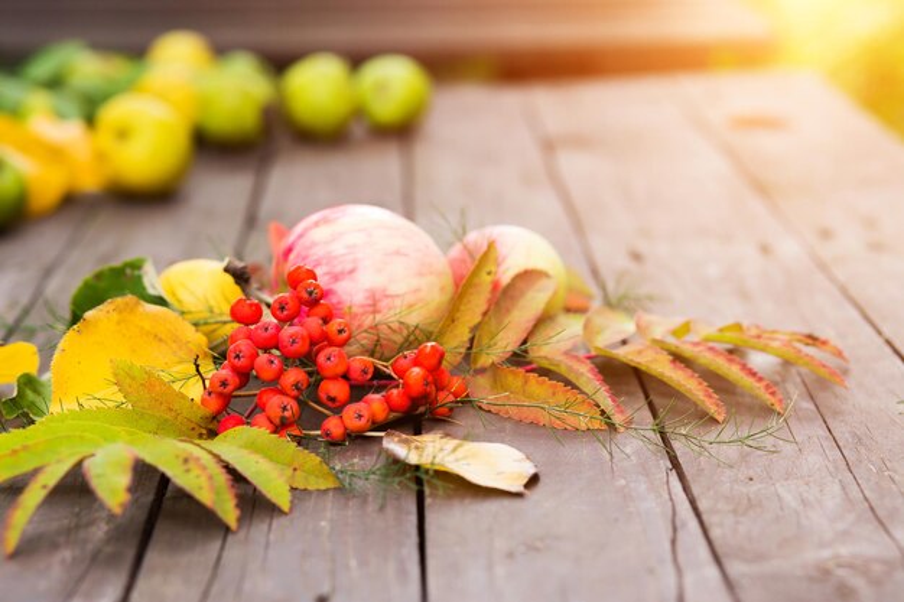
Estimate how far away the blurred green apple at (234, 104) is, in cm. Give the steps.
Edge pixels: (229, 73), (229, 145)
Actual size ≈ 4.8 cm
Apparent size = 145 − 73 = 72 px
Focal length ≈ 1540 px
Depth = focal length × actual size / apparent size = 1540 × 4.8 / 72 = 102.7 cm
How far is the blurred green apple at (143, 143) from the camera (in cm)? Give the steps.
Edge pixels: (142, 92), (142, 194)
Actual size ≈ 6.3 cm
Apparent size = 194 − 92 = 102 px
Depth = focal length × actual size / apparent size = 1540 × 6.3 / 102 = 95.1 cm
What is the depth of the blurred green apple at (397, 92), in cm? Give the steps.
Edge pixels: (356, 91), (431, 91)
Actual size ≈ 5.3 cm
Apparent size = 431 − 356 = 75 px
Depth = focal length × actual size / apparent size = 1540 × 5.3 / 75 = 108.8 cm
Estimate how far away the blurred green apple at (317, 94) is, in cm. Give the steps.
Edge pixels: (318, 52), (318, 137)
Actual size ≈ 5.8 cm
Apparent size = 137 − 52 = 85 px
Depth = focal length × actual size / apparent size = 1540 × 5.8 / 85 = 105.1 cm
